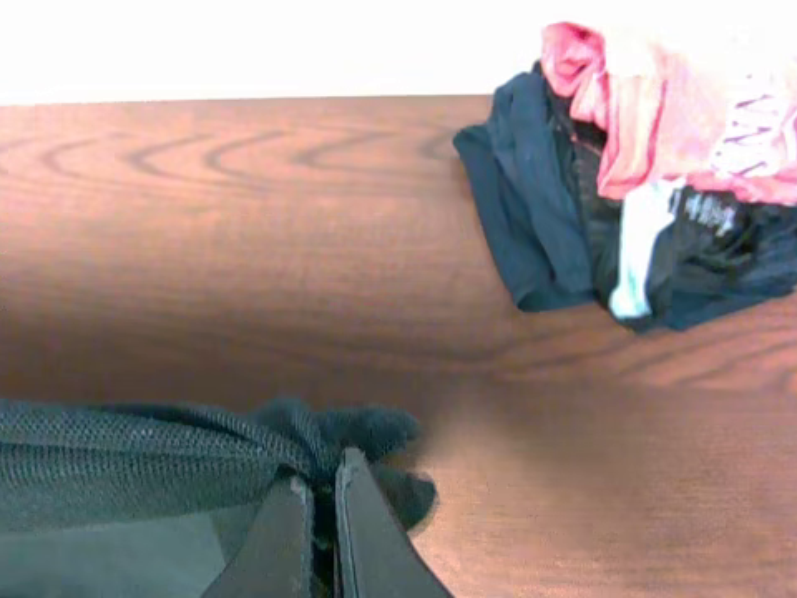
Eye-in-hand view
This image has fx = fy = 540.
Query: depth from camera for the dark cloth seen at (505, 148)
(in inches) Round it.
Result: 20
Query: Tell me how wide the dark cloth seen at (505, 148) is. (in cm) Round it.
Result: 8
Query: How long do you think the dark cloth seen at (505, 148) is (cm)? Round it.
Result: 21
